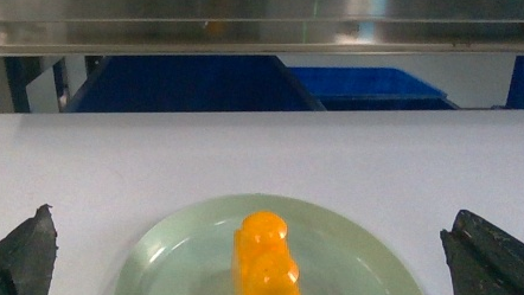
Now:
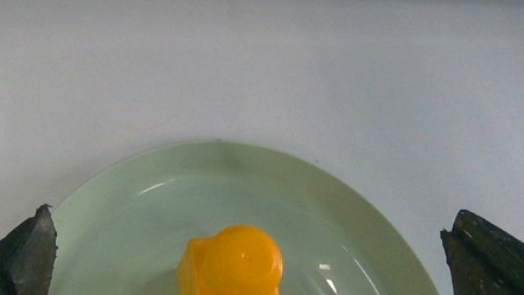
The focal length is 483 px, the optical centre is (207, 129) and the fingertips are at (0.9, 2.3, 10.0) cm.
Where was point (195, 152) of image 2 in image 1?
[243, 202]
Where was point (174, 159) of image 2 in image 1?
[230, 206]
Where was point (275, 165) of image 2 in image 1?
[298, 210]
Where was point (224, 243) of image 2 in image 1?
[251, 218]
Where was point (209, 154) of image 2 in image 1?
[252, 203]
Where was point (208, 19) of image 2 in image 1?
[257, 139]
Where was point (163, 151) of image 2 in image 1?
[220, 199]
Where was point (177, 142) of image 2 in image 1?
[231, 194]
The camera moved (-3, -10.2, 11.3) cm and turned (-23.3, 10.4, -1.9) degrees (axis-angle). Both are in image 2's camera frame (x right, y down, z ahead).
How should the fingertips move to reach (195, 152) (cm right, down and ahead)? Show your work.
Same point in image 1: (243, 202)
Lens distortion: small
Without the rotation = (243, 202) rotated by (23.3, -10.4, 1.9) degrees = (155, 1)
Disparity in y = 1 - 152 = -151 px
Pixels from centre = 1 - 129 = -128 px
Depth = (focal length * move down - pixels from centre * move ahead) / disparity = (483 * (-10.2) - (-128) * 11.3) / (-151) = (-4926.6 - (-1446.4)) / (-151) = -3480.2 / (-151) = 23.0 cm
Right of the camera = (x - centre x) * depth / focal length = (195 - 207) * 23.0 / 483 = -0.6 cm
Down from the camera = (y - centre y) * depth / focal length = (152 - 129) * 23.0 / 483 = 1.1 cm
Offset = (right, down, depth) - fingertips = (-0.6, 1.1, 23.0) - (0.9, 2.3, 10.0) = (-1.5, -1.2, 13.0) cm
Would closing now pinch that exact spot? no
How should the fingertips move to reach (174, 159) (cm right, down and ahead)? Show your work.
Same point in image 1: (230, 206)
Lens distortion: small
Without the rotation = (230, 206) rotated by (23.3, -10.4, 1.9) degrees = (141, 5)
Disparity in y = 5 - 159 = -154 px
Pixels from centre = 5 - 129 = -124 px
Depth = (focal length * move down - pixels from centre * move ahead) / disparity = (483 * (-10.2) - (-124) * 11.3) / (-154) = (-4926.6 - (-1401.2)) / (-154) = -3525.4 / (-154) = 22.9 cm
Right of the camera = (x - centre x) * depth / focal length = (174 - 207) * 22.9 / 483 = -1.6 cm
Down from the camera = (y - centre y) * depth / focal length = (159 - 129) * 22.9 / 483 = 1.4 cm
Offset = (right, down, depth) - fingertips = (-1.6, 1.4, 22.9) - (0.9, 2.3, 10.0) = (-2.5, -0.9, 12.9) cm
Would closing now pinch that exact spot? no
